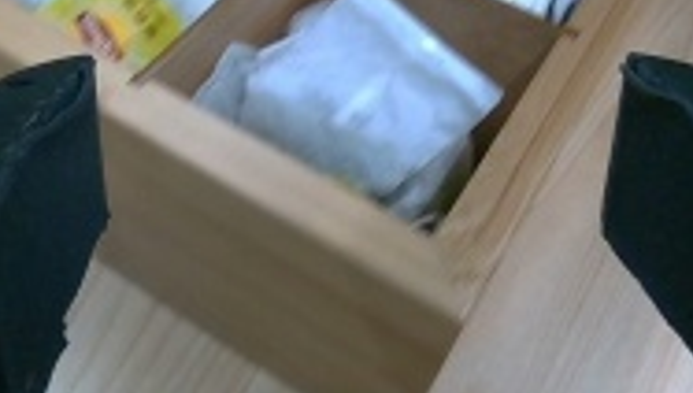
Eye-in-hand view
Depth-wise, point (35, 35) or point (516, 72): which comes first?
point (35, 35)
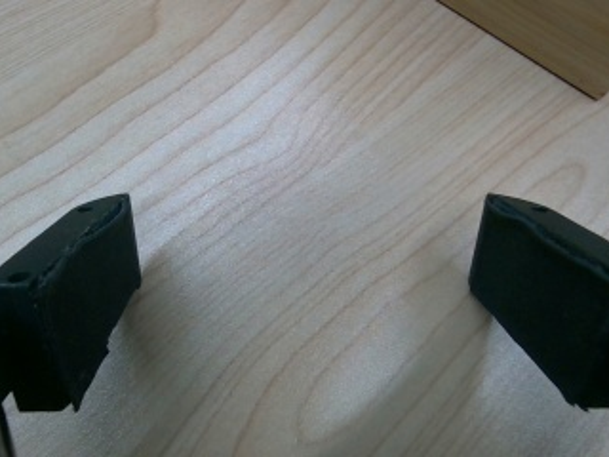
Depth-wise, point (37, 254) or point (585, 214): which comes first?
point (37, 254)
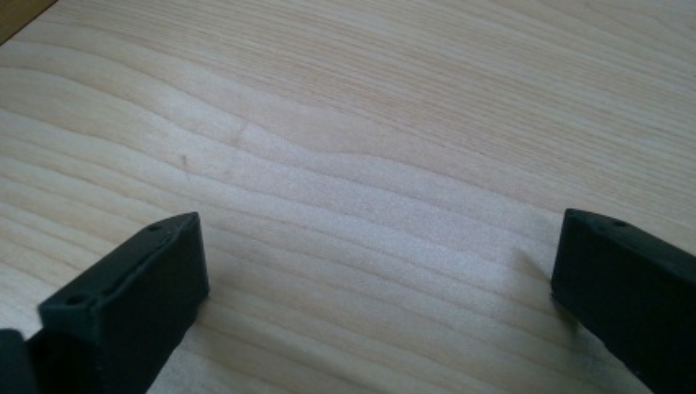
Depth-wise, point (659, 20) or point (619, 368): which comes first?
point (619, 368)
